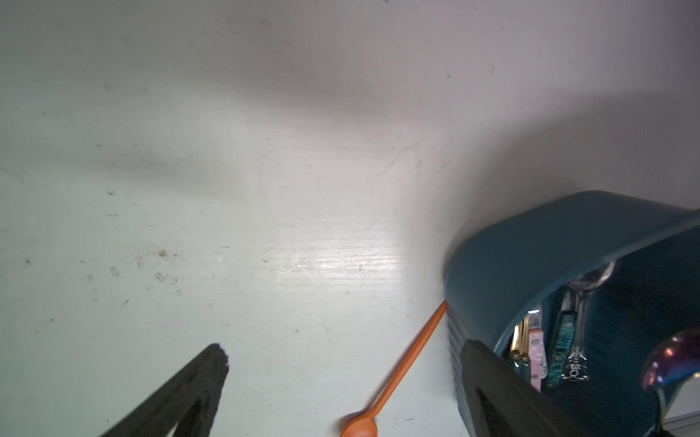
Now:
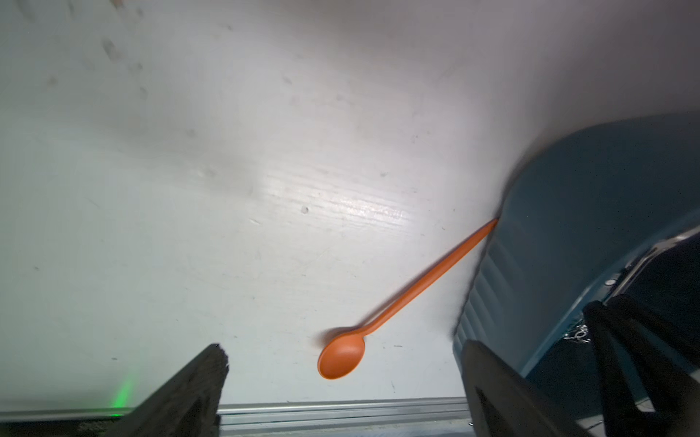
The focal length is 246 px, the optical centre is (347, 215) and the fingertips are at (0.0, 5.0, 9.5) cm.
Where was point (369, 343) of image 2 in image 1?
[380, 423]
